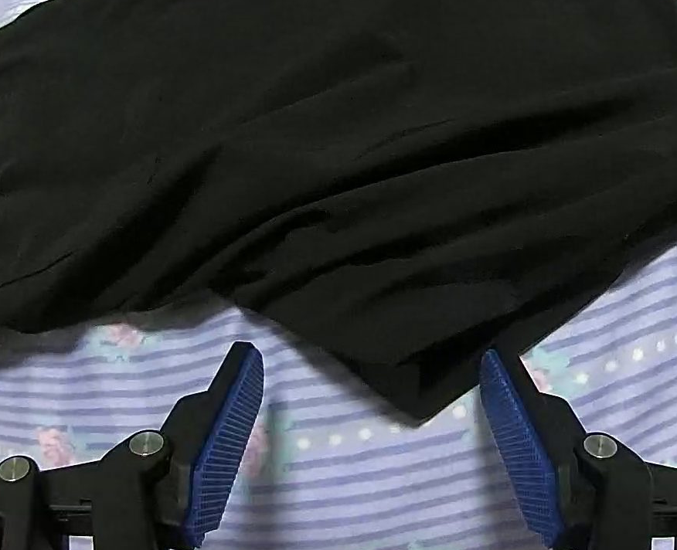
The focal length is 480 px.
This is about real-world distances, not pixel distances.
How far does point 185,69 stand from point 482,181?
135 millimetres

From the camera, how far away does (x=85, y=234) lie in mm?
160

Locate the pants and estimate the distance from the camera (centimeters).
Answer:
[331,96], 16.6 centimeters

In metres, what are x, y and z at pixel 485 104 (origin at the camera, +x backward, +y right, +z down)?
(-0.157, 0.052, -0.060)

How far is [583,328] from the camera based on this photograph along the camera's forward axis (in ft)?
0.437

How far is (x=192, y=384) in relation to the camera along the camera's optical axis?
14.8 centimetres

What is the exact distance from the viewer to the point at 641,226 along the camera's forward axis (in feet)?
0.445

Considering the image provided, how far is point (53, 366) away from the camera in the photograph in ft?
0.517

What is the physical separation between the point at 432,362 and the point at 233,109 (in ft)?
0.386

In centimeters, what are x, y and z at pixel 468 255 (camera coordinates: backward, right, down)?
(-14.0, 3.9, -0.6)

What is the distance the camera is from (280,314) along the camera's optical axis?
148 mm

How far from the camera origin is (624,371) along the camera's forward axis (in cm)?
12.6

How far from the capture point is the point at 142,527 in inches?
2.36

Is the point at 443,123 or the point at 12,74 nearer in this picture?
the point at 443,123

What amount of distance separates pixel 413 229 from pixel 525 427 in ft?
0.249

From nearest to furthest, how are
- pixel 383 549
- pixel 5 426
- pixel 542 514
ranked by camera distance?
pixel 542 514 < pixel 383 549 < pixel 5 426

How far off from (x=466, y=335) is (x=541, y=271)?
0.102ft

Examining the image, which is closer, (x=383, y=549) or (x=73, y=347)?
(x=383, y=549)
